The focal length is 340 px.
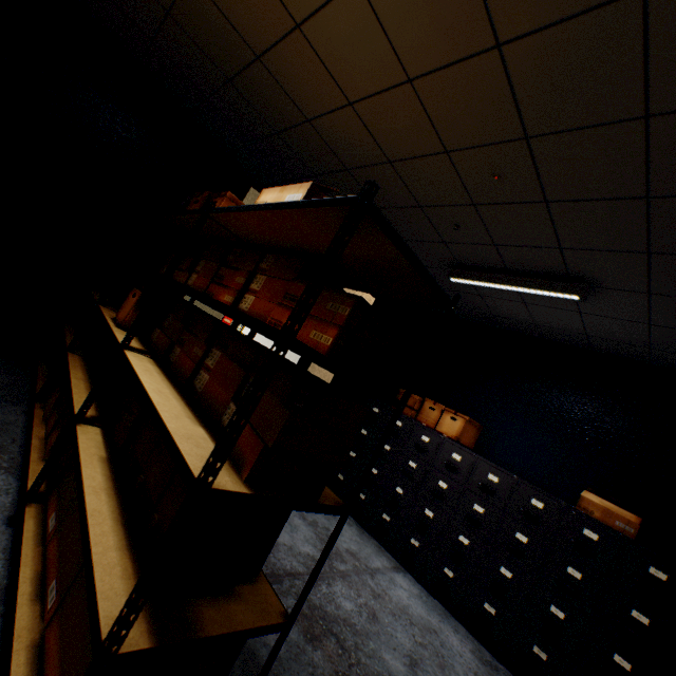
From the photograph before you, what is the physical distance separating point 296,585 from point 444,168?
3.00 meters

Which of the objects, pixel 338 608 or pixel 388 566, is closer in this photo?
pixel 338 608

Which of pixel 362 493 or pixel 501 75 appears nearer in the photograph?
pixel 501 75

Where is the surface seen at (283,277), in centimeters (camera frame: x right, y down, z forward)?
(-24, -27, 151)

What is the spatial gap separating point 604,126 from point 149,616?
2551mm

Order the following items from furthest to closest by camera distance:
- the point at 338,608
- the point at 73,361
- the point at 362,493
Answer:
the point at 362,493 → the point at 73,361 → the point at 338,608

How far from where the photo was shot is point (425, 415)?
13.3ft

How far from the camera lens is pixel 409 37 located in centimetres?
165

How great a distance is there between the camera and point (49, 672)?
1.02 meters

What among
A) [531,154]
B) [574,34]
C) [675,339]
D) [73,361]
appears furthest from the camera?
[675,339]

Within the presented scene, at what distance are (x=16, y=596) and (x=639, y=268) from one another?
363 centimetres

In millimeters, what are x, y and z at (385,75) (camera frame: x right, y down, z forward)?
(266, -1483, 1910)

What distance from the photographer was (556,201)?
2.12 meters

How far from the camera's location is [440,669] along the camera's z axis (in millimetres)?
2205

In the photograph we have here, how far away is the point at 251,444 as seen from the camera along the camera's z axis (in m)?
1.01

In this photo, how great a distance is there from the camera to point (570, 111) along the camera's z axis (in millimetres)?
1591

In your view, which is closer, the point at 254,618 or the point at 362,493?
the point at 254,618

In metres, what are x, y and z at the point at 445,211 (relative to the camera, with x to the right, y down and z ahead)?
(0.88, -1.04, 2.78)

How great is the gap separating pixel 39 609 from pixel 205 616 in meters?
0.71

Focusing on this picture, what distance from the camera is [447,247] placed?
329cm

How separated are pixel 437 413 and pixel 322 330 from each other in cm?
318

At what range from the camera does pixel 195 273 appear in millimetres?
2287

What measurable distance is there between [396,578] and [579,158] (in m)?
3.48
